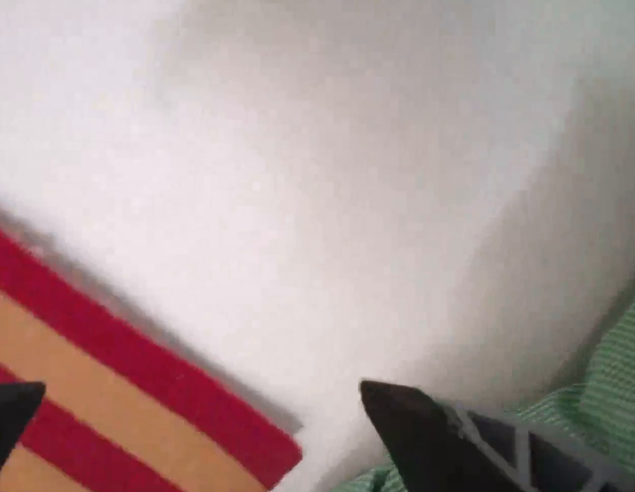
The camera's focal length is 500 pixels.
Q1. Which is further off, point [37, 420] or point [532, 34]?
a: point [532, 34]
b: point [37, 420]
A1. a

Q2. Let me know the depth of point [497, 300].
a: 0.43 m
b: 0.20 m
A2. a

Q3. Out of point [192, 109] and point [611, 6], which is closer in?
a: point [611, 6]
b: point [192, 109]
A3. b

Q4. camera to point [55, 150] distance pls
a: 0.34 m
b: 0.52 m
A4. a

